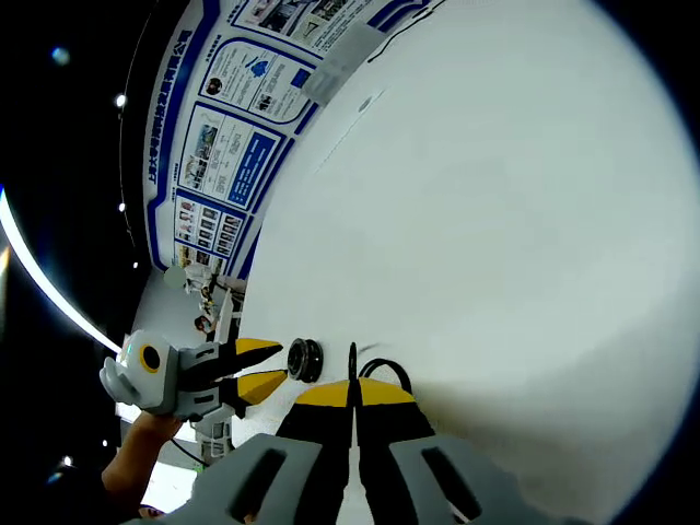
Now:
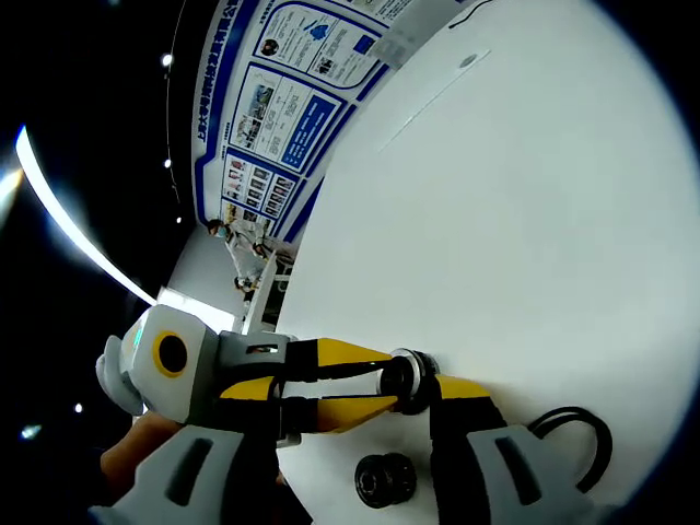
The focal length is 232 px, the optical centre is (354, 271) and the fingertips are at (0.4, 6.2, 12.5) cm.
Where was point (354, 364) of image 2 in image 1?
[257, 350]
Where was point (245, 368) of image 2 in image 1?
[196, 367]
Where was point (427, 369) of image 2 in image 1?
[313, 352]
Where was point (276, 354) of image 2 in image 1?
[213, 354]
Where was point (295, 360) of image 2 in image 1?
[224, 355]
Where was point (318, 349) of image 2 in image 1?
[236, 344]
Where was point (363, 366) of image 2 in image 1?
[264, 351]
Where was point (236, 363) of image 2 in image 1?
[191, 366]
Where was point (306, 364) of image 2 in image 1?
[231, 356]
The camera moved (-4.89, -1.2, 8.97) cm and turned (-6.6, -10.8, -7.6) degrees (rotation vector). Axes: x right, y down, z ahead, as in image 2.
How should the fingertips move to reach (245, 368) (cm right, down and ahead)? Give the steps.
In image 1: (196, 367)
Lens distortion: too large to triangulate
Depth ≈ 13.7 cm
Right of the camera ≈ -7.5 cm
Down from the camera ≈ 6.7 cm
From the fingertips = (right, down, depth) - fingertips = (-7.5, 6.7, 13.7) - (0.4, 6.2, 12.5) = (-7.9, 0.5, 1.2) cm
If I closed now, would that point be between the fingertips? no
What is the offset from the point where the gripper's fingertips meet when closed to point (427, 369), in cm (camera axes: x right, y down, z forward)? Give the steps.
In image 1: (313, 352)
Lens distortion: too large to triangulate
Depth ≈ 12.2 cm
Right of the camera ≈ 4.3 cm
Down from the camera ≈ 5.8 cm
From the fingertips = (right, down, depth) - fingertips = (4.3, 5.8, 12.2) - (0.4, 6.2, 12.5) = (3.9, -0.4, -0.3) cm
If I closed now, would that point be between the fingertips? maybe
